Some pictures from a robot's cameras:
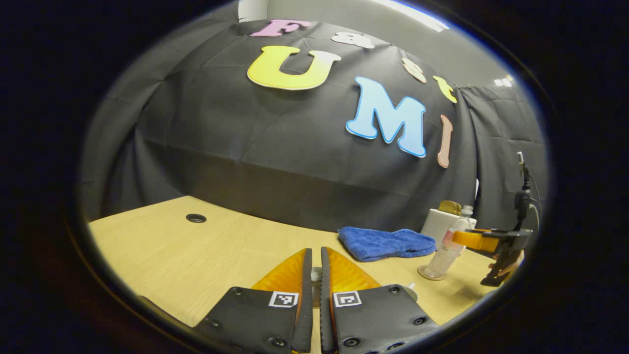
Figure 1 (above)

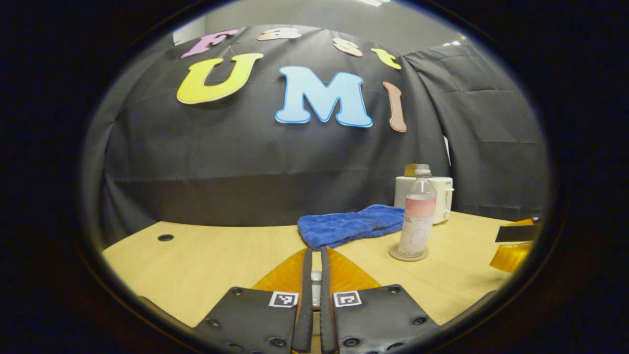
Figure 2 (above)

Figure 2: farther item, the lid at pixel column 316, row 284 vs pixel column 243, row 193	pixel column 243, row 193
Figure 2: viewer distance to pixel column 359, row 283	7.4 centimeters
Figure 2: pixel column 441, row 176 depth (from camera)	70.1 centimeters
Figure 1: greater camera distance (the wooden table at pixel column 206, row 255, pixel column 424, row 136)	pixel column 424, row 136
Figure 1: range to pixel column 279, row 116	47.7 centimeters
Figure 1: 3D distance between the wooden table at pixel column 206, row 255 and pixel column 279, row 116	48.9 centimeters
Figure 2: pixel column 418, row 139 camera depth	66.3 centimeters
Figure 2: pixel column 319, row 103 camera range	53.1 centimeters
